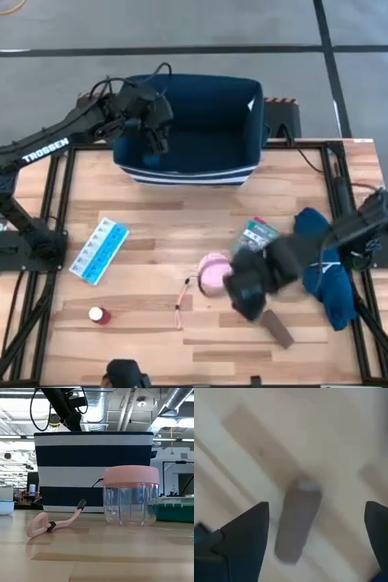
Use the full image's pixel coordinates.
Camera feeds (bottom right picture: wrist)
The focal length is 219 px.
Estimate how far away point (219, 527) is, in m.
0.314
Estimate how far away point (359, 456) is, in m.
0.266
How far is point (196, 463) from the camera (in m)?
0.282
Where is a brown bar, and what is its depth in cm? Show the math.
Location: (298, 517)
Endpoints: (281, 513), (311, 525)
Size in the image = sqrt((311 - 281)**2 + (525 - 513)**2) = 32 px
True size ~ 4.1 cm
Depth = focal length * true size / size in the image = 219 * 4.1 / 32 = 28.1 cm
